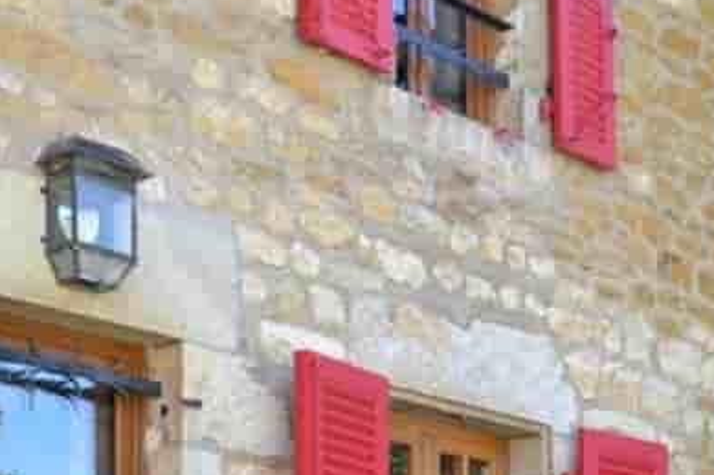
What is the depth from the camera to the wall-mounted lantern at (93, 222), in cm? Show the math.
Opposite edges: (94, 139), (94, 291)
True span parallel to the image plane ≈ 38.7 cm
Apparent span = 291 − 139 = 152 px
Focal length ≈ 2110 px
Distance = focal length × true span ÷ apparent span = 2110 × 38.7 ÷ 152 = 537.2 cm
